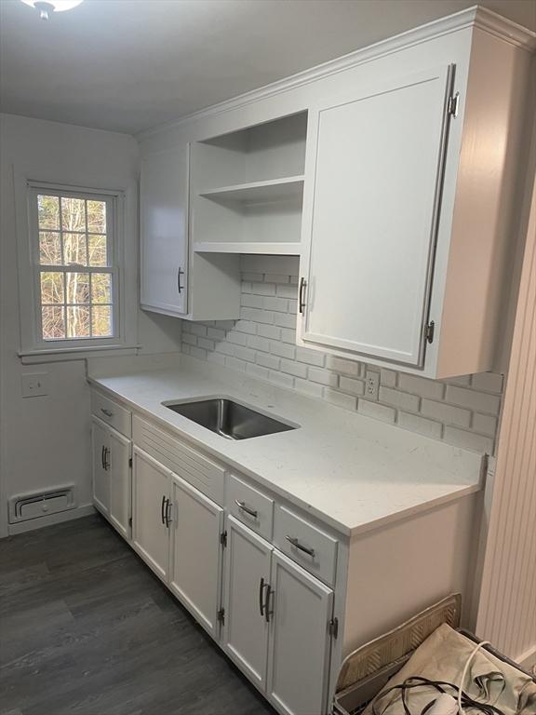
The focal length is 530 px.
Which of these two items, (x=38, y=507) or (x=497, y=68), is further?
(x=38, y=507)

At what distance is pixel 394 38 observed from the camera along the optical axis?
1.68 metres

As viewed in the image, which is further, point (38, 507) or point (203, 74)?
point (38, 507)

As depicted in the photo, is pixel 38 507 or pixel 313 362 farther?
pixel 38 507

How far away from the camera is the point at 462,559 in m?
1.93

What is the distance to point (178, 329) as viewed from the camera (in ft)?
11.9

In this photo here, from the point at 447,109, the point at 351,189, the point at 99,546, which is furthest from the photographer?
the point at 99,546

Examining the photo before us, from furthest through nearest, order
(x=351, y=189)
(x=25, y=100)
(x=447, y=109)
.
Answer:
(x=25, y=100) > (x=351, y=189) > (x=447, y=109)

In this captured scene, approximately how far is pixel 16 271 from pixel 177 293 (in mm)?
912

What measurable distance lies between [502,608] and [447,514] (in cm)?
58

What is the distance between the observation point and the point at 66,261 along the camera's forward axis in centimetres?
319

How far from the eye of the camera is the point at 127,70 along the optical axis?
2100 millimetres

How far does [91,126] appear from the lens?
3.06m

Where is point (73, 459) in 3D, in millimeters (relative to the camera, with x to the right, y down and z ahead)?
(-1228, 645, 3365)

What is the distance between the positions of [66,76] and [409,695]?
8.54ft

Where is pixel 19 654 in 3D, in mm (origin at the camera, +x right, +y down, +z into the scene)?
(-1053, 1257, 2248)

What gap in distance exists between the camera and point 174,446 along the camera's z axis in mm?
2443

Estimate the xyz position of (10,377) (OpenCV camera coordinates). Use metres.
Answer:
(-1.49, 0.12, 3.07)

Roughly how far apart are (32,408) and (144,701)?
1786mm

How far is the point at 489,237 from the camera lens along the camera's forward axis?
5.58 feet

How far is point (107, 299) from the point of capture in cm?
338

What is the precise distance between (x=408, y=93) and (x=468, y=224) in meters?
0.45

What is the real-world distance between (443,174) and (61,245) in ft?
7.73
